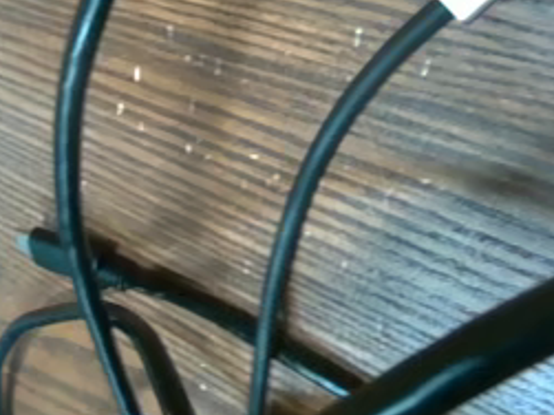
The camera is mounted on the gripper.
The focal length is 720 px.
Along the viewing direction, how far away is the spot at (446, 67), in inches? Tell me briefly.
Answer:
5 in or so.
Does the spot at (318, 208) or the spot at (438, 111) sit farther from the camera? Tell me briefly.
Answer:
Looks like the spot at (318, 208).
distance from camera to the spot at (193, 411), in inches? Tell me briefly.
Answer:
Maybe 7 in.
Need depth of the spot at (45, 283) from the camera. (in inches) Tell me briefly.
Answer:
Looks like 8 in.
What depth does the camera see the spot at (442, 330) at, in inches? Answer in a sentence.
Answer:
The depth is 5 in.
